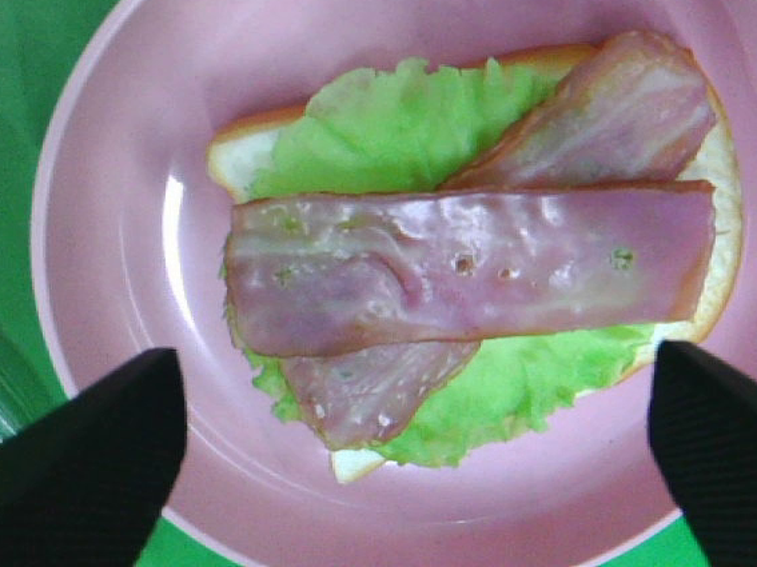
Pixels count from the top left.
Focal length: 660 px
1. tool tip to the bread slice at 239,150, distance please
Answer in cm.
Estimated at 7.9 cm.
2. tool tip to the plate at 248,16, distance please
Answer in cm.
Estimated at 10.3 cm.
